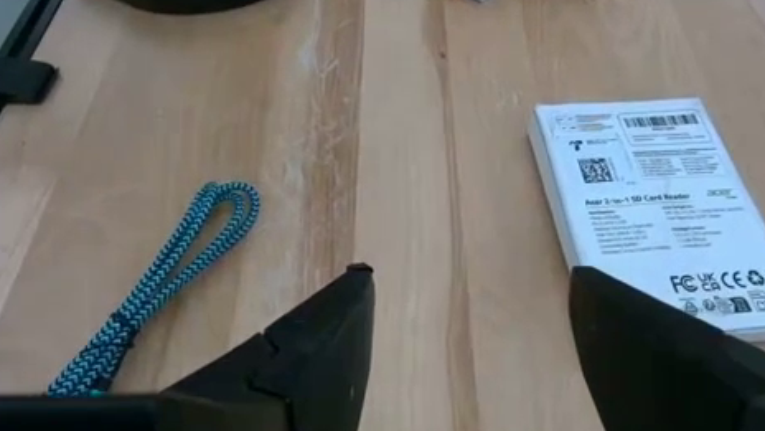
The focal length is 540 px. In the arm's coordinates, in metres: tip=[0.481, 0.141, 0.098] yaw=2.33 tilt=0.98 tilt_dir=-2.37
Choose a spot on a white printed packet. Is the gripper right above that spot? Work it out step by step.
White printed packet: pixel (665, 218)
Spot straight below the gripper: (454, 414)
Gap right in the picture ≈ 0.089 m
Gap up in the picture ≈ 0.072 m
Picture right, in the arm's axes = (cos(yaw), sin(yaw)) = (cos(2.33), sin(2.33)) = (-0.688, 0.725)
Picture up, in the arm's axes = (-sin(yaw), cos(yaw)) = (-0.725, -0.688)
Move = gap right × picture right + gap up × picture up = 0.089 × (-0.688, 0.725) + 0.072 × (-0.725, -0.688) = (-0.113, 0.015) m
New position = tip + move = (0.481, 0.141) + (-0.113, 0.015) = (0.368, 0.156) m
Length of the move = √((-0.113)² + 0.015²) = 0.114 m
Lined up (within 0.02 m)? 0.114 ≥ 0.02, so no
